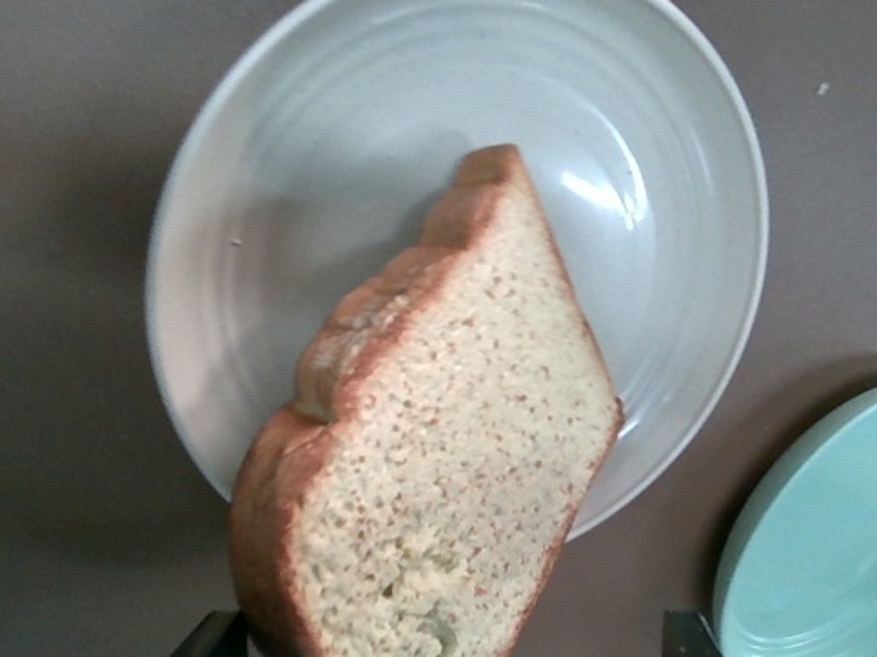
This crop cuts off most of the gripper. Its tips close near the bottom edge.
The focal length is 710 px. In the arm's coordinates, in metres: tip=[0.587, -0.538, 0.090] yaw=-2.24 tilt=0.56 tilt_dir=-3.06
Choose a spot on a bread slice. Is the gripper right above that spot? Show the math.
Bread slice: at (409, 496)
Where the gripper would land: (457, 625)
Gap right in the image ≈ -0.007 m
Gap up in the image ≈ 0.036 m
Image right, in the arm's axes = (cos(yaw), sin(yaw)) = (cos(-2.24), sin(-2.24)) = (-0.620, -0.784)
Image up, in the arm's axes = (-sin(yaw), cos(yaw)) = (0.784, -0.620)
Move = gap right * image right + gap up * image up = -0.007 * (-0.620, -0.784) + 0.036 * (0.784, -0.620) = (0.033, -0.017) m
Target = tip + move = (0.587, -0.538) + (0.033, -0.017) = (0.620, -0.555) m
Length of the move = sqrt(0.033^2 + (-0.017)^2) = 0.037 m
Lined up (within 0.02 m)? 0.037 >= 0.02, so no
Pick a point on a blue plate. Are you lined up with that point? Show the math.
Blue plate: at (868, 523)
Where the gripper would land: (457, 625)
Gap right in the image ≈ 0.277 m
Gap up in the image ≈ -0.143 m, after correcting for the viewing angle (in raw pixels, the point is above the landing spot)
Image right, in the arm's axes = (cos(yaw), sin(yaw)) = (cos(-2.24), sin(-2.24)) = (-0.620, -0.784)
Image up, in the arm's axes = (-sin(yaw), cos(yaw)) = (0.784, -0.620)
Move = gap right * image right + gap up * image up = 0.277 * (-0.620, -0.784) + (-0.143) * (0.784, -0.620) = (-0.284, -0.129) m
Target = tip + move = (0.587, -0.538) + (-0.284, -0.129) = (0.303, -0.667) m
Length of the move = sqrt((-0.284)^2 + (-0.129)^2) = 0.312 m
Lined up (within 0.02 m)? 0.312 >= 0.02, so no
